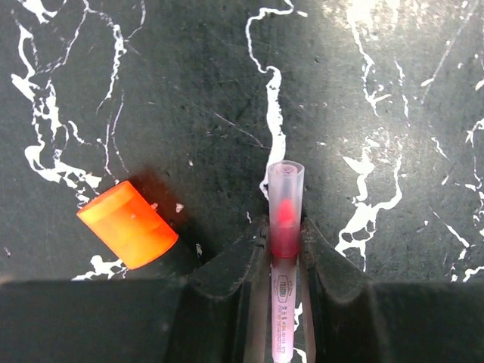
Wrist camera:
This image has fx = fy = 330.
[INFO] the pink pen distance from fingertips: 30mm
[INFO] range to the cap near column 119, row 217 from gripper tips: 68mm
